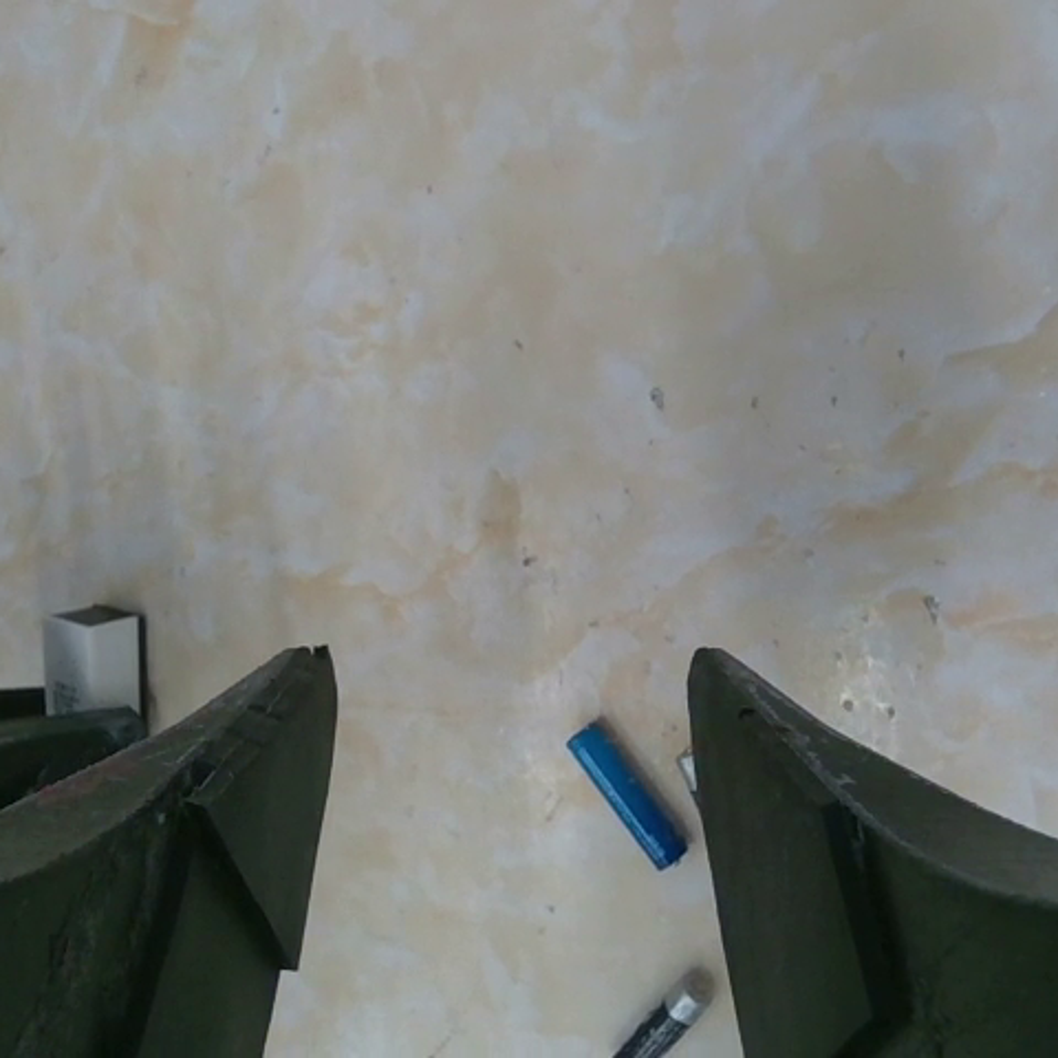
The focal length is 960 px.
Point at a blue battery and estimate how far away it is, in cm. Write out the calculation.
Pixel: (602, 761)
Endpoints: (581, 729), (675, 860)
Apparent size = √((675 - 581)² + (860 - 729)²) = 161 px
True size ≈ 4.3 cm
Depth = focal length × true size / apparent size = 960 × 4.3 / 161 = 25.6 cm
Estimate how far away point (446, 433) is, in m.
0.283
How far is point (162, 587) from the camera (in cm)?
35.4
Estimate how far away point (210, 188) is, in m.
0.318
